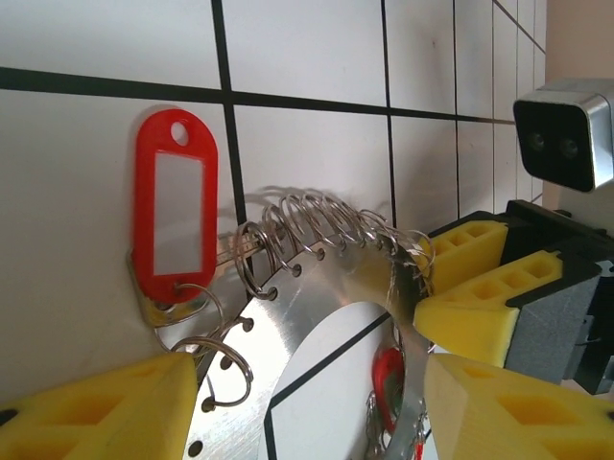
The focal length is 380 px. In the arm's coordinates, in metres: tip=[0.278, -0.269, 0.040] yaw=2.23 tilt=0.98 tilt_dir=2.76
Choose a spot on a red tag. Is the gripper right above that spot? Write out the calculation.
Red tag: pixel (154, 139)
Going straight down, the gripper lands at: (239, 348)
Error right in the image ≈ -0.024 m
Error up in the image ≈ 0.057 m
Image right, in the arm's axes = (cos(yaw), sin(yaw)) = (cos(2.23), sin(2.23)) = (-0.612, 0.790)
Image up, in the arm's axes = (-sin(yaw), cos(yaw)) = (-0.790, -0.612)
Move = error right × image right + error up × image up = -0.024 × (-0.612, 0.790) + 0.057 × (-0.790, -0.612) = (-0.030, -0.054) m
Target = tip + move = (0.278, -0.269) + (-0.030, -0.054) = (0.248, -0.323) m
Distance to move = √((-0.030)² + (-0.054)²) = 0.062 m
Lined up (within 0.02 m)? 0.062 ≥ 0.02, so no
